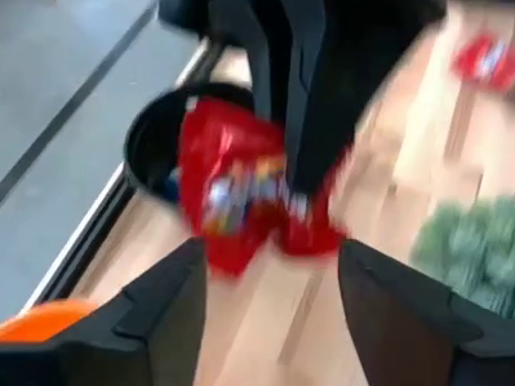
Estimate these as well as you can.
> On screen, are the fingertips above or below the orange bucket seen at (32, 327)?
In the image, the fingertips are above the orange bucket seen at (32, 327).
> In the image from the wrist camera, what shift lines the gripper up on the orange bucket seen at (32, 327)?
The offset is 15.8 cm to the left and 14.5 cm down.
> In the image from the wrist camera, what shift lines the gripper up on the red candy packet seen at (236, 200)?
The offset is 1.0 cm to the left and 0.1 cm up.
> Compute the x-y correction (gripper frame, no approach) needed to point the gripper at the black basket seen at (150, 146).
To line the gripper up with the black basket seen at (150, 146) in its own frame, it should move 10.0 cm to the left and 5.6 cm down.
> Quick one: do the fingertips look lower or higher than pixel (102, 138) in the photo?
In the photo, the fingertips appear lower than pixel (102, 138).
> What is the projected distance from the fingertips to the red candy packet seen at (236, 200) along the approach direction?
3.5 cm in the pointing direction.
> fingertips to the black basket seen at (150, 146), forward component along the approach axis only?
Looks like 32.3 cm.
